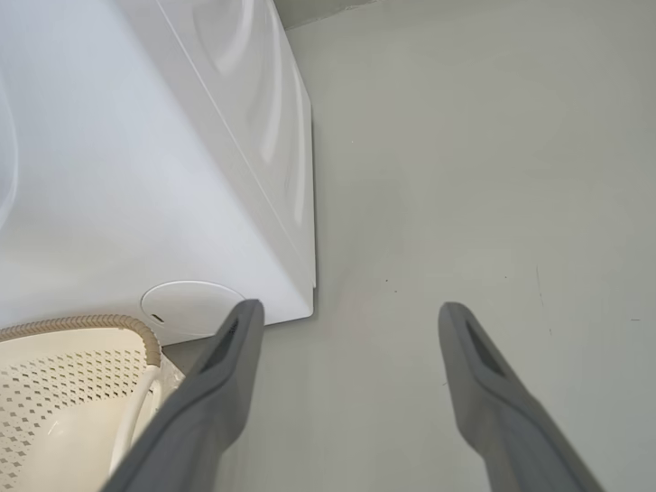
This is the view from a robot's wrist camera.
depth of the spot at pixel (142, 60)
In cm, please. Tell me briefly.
The distance from the camera to the spot at pixel (142, 60) is 24.1 centimetres.
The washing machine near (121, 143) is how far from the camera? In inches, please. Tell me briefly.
In this image, the depth of the washing machine near (121, 143) is roughly 11.1 inches.
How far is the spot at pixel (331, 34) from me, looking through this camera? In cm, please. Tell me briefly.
The spot at pixel (331, 34) lies at roughly 89.5 centimetres from the camera.
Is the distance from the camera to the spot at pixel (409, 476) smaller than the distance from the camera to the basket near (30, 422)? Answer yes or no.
Yes.
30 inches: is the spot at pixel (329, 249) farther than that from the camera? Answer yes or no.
No.
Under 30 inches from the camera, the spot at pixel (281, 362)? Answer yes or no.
Yes.
